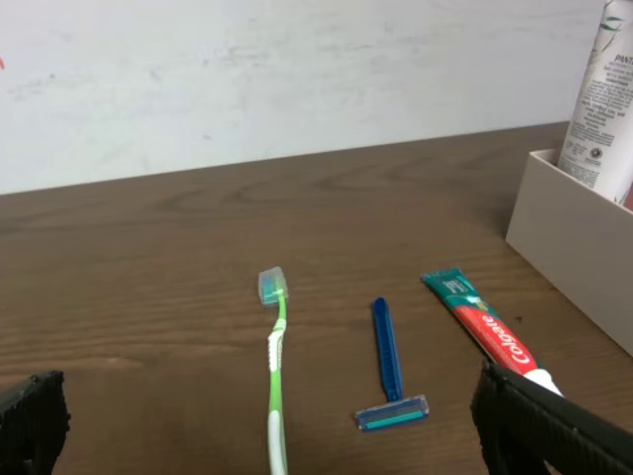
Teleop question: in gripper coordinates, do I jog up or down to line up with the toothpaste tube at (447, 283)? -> Move down.
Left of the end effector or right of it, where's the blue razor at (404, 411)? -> The answer is right.
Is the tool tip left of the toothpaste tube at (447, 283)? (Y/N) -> Y
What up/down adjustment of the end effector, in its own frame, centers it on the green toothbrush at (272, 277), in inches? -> Move 4.9 inches down.
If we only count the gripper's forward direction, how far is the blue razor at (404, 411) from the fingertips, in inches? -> Approximately 4.8 inches.
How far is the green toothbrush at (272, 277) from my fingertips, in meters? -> Approximately 0.280 meters.
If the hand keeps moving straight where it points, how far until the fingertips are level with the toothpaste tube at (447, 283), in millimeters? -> Roughly 229 millimeters ahead of the tips.
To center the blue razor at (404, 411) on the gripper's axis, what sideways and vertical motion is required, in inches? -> Move 3.5 inches right and 5.6 inches down.
